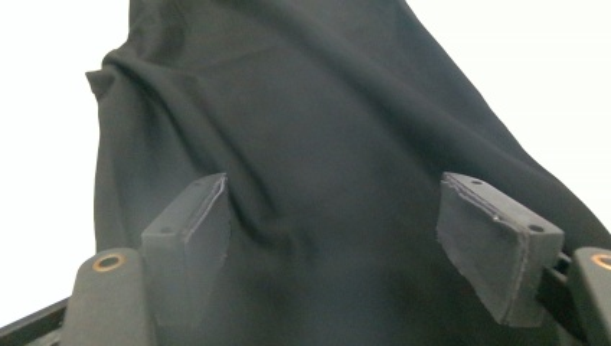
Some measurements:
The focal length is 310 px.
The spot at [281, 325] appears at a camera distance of 11.0 cm.
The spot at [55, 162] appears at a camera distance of 17.1 cm.
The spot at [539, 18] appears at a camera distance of 17.7 cm.
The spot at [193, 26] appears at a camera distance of 20.9 cm.
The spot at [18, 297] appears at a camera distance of 13.2 cm.
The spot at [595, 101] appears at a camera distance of 14.4 cm.
